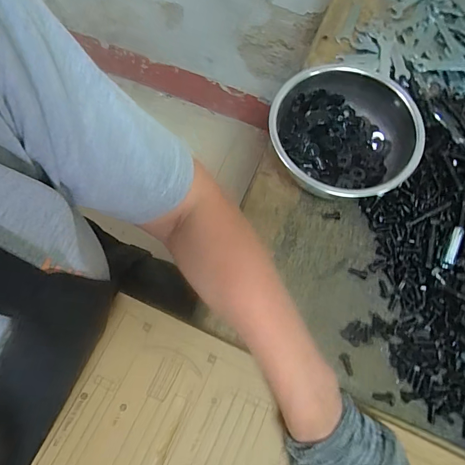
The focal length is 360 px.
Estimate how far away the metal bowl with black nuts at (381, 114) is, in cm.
42.4
